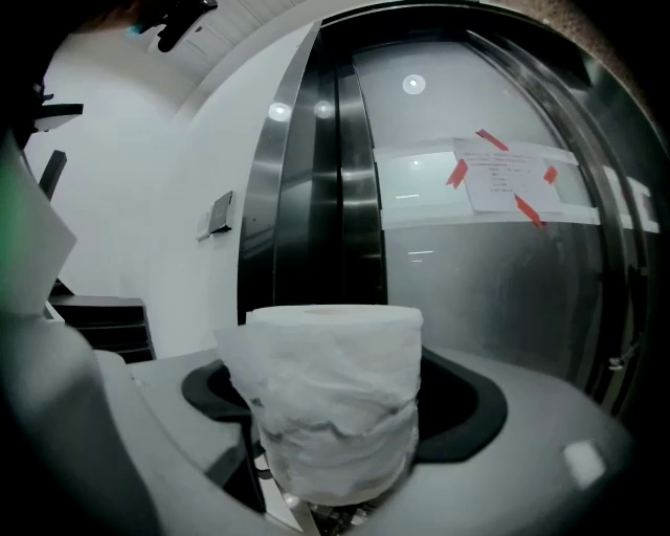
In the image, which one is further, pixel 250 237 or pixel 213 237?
pixel 213 237

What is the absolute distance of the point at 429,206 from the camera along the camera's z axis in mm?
323

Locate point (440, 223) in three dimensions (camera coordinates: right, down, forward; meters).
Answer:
(0.233, -0.098, 0.312)

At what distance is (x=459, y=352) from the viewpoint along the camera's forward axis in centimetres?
27.0

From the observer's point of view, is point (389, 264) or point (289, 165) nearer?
point (289, 165)

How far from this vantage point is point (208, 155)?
42.8 cm

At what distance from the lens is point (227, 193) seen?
310 millimetres

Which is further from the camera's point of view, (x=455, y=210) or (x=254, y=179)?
(x=455, y=210)

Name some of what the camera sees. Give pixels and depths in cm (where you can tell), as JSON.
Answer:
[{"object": "holder", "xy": [97, 317]}, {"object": "dark steel lift door", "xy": [345, 190], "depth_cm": 39.0}, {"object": "roll", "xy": [336, 398]}, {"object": "paper notice", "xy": [513, 180]}]

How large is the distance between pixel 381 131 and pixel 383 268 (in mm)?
415

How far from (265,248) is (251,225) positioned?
4.9cm

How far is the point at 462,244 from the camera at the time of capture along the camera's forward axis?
0.290 metres

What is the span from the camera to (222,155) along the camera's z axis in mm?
382

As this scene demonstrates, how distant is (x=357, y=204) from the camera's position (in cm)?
37.8

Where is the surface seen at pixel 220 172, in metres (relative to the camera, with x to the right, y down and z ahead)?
(-0.345, -0.283, 0.366)

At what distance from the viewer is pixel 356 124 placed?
1.320 ft

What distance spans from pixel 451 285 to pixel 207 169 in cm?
80.2

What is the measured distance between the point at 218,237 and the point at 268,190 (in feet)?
0.762
